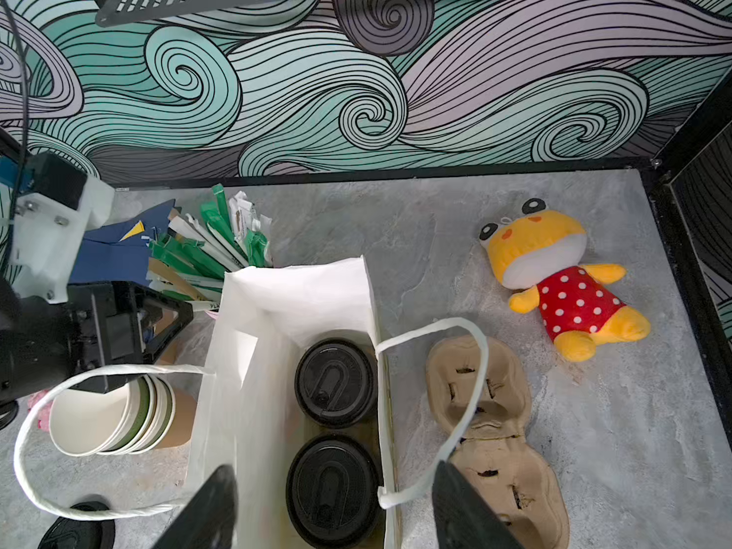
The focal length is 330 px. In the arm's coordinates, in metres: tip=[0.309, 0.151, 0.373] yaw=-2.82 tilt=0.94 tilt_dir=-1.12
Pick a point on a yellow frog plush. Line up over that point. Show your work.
Yellow frog plush: at (534, 246)
Spot straight below the gripper: (371, 475)
Error right in the image ≈ 0.215 m
Error up in the image ≈ 0.239 m
Image right, in the arm's axes = (cos(yaw), sin(yaw)) = (cos(-2.82), sin(-2.82)) = (-0.949, -0.316)
Image up, in the arm's axes = (-sin(yaw), cos(yaw)) = (0.316, -0.949)
Move = error right × image right + error up × image up = 0.215 × (-0.949, -0.316) + 0.239 × (0.316, -0.949) = (-0.129, -0.295) m
Goal = tip + move = (0.309, 0.151) + (-0.129, -0.295) = (0.180, -0.144) m
Length of the move = √((-0.129)² + (-0.295)²) = 0.322 m
Lined up already (within 0.02 m)? 0.322 ≥ 0.02, so no
